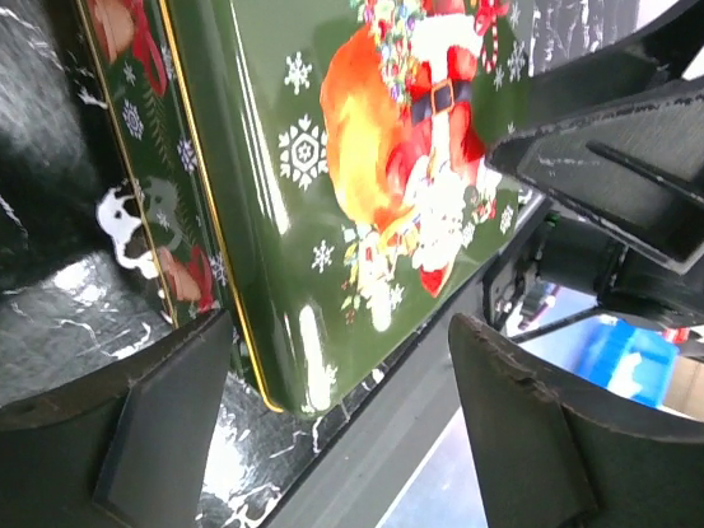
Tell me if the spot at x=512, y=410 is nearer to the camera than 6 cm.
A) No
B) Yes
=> A)
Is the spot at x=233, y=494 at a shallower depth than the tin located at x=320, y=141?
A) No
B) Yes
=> A)
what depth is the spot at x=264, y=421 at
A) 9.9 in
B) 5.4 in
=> A)
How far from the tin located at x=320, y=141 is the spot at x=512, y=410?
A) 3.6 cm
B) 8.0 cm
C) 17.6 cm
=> B)
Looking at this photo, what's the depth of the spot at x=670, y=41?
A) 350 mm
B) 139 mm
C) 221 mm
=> C)
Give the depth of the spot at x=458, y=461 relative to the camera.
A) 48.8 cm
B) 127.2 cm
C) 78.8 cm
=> A)
